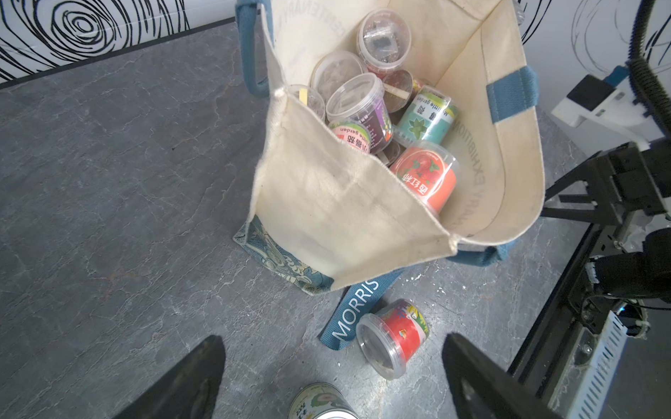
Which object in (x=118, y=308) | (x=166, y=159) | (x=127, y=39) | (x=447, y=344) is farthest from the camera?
(x=127, y=39)

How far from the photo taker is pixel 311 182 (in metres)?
0.150

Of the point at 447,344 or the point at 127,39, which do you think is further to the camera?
the point at 127,39

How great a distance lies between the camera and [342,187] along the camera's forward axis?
14.2 centimetres

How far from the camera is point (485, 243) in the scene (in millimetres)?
147

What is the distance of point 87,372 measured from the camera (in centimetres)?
23.9

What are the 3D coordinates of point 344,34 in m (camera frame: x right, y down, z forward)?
(0.012, -0.206, 0.302)

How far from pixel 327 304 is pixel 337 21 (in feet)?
1.083

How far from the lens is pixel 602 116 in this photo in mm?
267

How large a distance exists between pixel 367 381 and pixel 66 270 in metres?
0.368

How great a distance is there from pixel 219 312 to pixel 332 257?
6.89 inches

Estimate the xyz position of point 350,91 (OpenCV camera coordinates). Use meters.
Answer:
(0.017, -0.125, 0.274)

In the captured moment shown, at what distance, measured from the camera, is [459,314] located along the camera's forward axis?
0.356 metres

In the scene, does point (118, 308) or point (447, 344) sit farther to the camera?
point (118, 308)

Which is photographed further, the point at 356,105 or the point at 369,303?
the point at 369,303

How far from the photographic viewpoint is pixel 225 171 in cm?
34.3

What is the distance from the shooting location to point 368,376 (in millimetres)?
300

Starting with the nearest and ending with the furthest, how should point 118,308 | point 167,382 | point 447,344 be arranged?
point 167,382 → point 447,344 → point 118,308

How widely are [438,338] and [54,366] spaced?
43.9 centimetres

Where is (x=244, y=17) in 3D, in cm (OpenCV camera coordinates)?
(-5.9, -11.6, 15.4)

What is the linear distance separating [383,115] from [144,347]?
35.8 centimetres

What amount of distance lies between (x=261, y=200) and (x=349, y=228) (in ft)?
0.255

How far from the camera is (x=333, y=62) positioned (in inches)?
12.50
